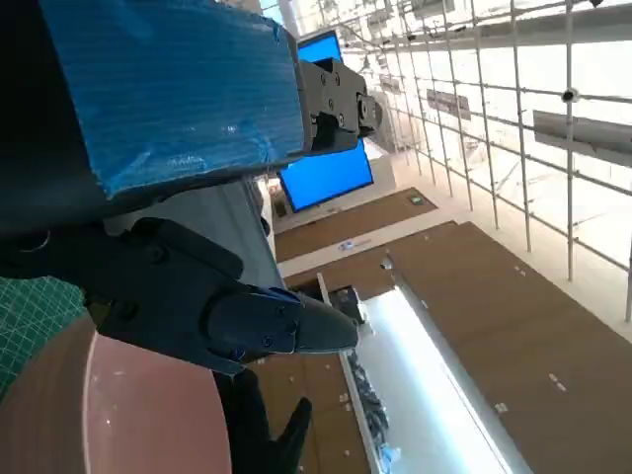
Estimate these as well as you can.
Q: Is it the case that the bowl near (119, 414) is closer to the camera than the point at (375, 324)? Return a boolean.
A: true
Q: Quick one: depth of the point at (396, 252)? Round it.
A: 396 centimeters
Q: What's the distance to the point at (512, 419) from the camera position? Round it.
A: 220 centimeters
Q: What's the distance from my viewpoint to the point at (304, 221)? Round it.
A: 532 centimeters
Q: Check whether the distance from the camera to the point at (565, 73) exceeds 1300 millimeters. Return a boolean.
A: true
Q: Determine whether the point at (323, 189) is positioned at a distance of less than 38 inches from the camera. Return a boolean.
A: false
